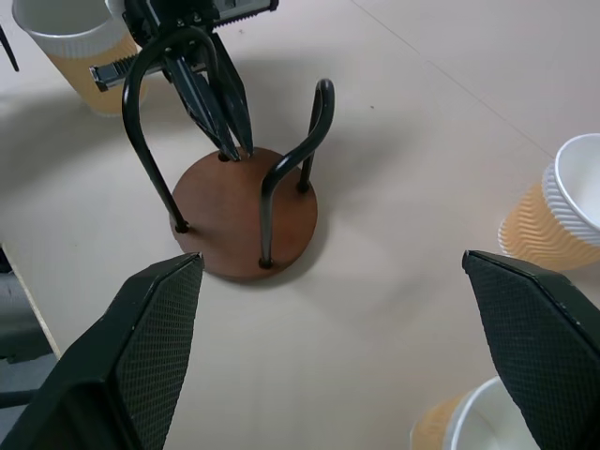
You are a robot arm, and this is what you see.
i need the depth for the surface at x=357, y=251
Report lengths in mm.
274 millimetres

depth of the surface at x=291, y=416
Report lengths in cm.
22.4 centimetres

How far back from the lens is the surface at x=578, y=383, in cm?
6.1 centimetres

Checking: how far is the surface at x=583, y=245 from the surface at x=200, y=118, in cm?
23.6 centimetres

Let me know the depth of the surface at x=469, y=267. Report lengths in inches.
4.0 inches

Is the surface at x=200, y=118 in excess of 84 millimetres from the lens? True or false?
True

